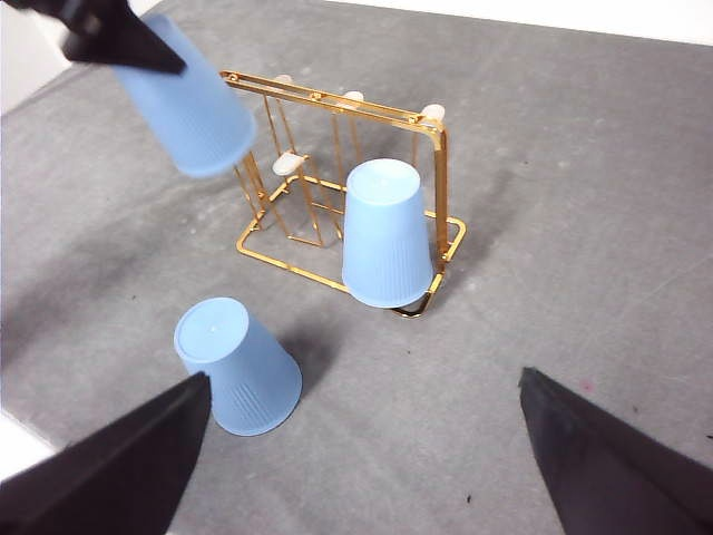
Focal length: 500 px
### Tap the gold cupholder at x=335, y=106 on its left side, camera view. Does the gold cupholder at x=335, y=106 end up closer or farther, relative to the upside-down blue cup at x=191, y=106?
Farther

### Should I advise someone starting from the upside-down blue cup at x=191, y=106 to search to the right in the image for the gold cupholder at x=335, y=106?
Yes

